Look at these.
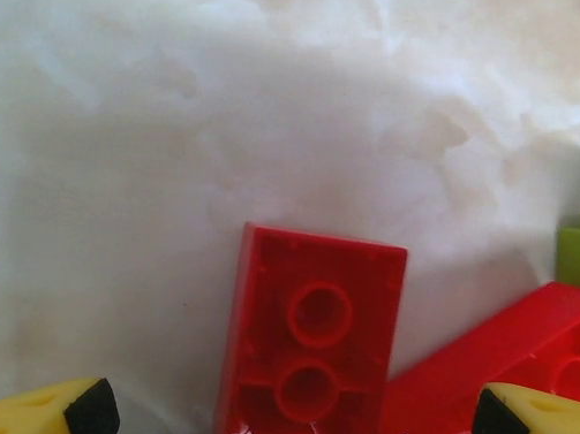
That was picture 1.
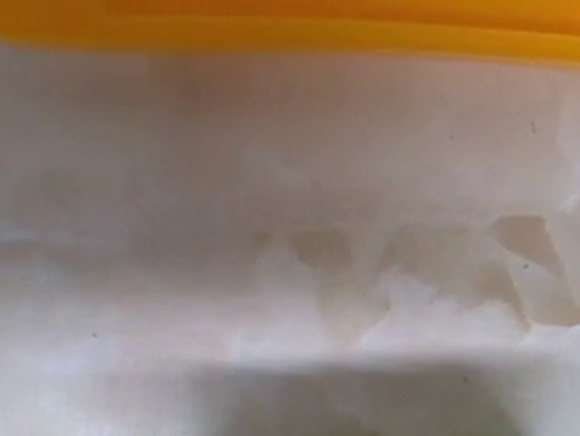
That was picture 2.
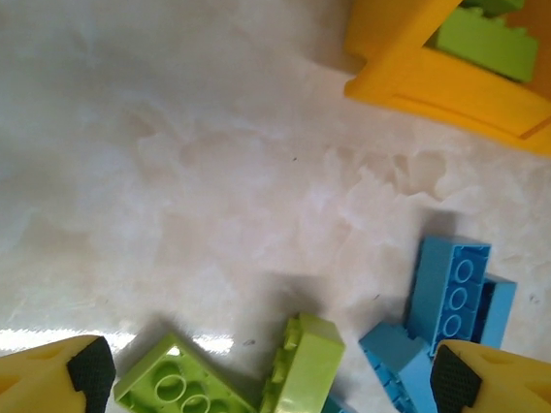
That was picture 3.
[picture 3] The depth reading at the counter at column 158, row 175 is 15.0 cm.
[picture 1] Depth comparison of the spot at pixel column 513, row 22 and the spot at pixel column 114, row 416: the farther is the spot at pixel column 513, row 22.
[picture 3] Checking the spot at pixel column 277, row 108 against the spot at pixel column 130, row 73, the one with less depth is the spot at pixel column 130, row 73.
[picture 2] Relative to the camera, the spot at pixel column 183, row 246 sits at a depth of 13.6 cm.
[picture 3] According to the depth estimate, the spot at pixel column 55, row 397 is 7.0 cm from the camera.
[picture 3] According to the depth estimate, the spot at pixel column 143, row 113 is 14.4 cm from the camera.
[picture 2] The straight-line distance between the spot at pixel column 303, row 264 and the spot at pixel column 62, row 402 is 4.9 cm.
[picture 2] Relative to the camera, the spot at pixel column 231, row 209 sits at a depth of 13.7 cm.
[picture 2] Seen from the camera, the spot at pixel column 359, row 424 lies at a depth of 14.5 cm.
